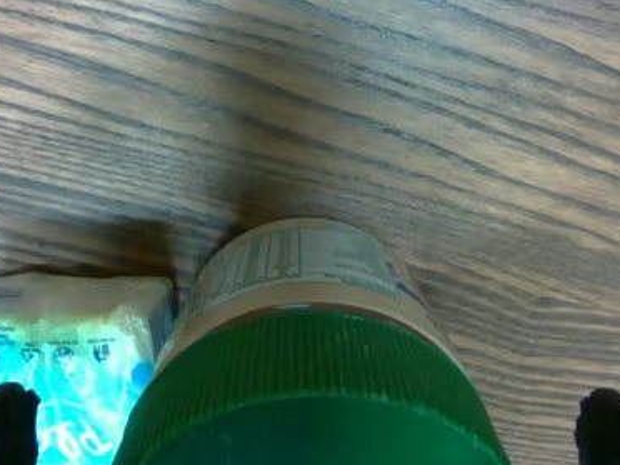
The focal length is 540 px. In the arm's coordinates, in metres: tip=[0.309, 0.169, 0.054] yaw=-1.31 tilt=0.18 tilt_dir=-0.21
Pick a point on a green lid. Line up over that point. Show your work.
Green lid: pixel (312, 417)
Spot straight below the gripper: (319, 414)
Offset right in the picture ≈ -0.002 m
Offset up in the picture ≈ 0.011 m
Picture right, in the arm's axes = (cos(yaw), sin(yaw)) = (cos(-1.31), sin(-1.31)) = (0.258, -0.966)
Picture up, in the arm's axes = (-sin(yaw), cos(yaw)) = (0.966, 0.258)
Move = offset right × picture right + offset up × picture up = -0.002 × (0.258, -0.966) + 0.011 × (0.966, 0.258) = (0.010, 0.005) m
Target = tip + move = (0.309, 0.169) + (0.010, 0.005) = (0.319, 0.174) m
Length of the move = √(0.010² + 0.005²) = 0.011 m
Lined up already (within 0.02 m)? 0.011 < 0.02, so yes
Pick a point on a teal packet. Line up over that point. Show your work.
Teal packet: pixel (64, 335)
Spot straight below the gripper: (319, 414)
Offset right in the picture ≈ -0.056 m
Offset up in the picture ≈ -0.001 m
Picture right, in the arm's axes = (cos(yaw), sin(yaw)) = (cos(-1.31), sin(-1.31)) = (0.258, -0.966)
Picture up, in the arm's axes = (-sin(yaw), cos(yaw)) = (0.966, 0.258)
Move = offset right × picture right + offset up × picture up = -0.056 × (0.258, -0.966) + (-0.001) × (0.966, 0.258) = (-0.015, 0.054) m
Target = tip + move = (0.309, 0.169) + (-0.015, 0.054) = (0.294, 0.223) m
Length of the move = √((-0.015)² + 0.054²) = 0.056 m
Lined up already (within 0.02 m)? 0.056 ≥ 0.02, so no
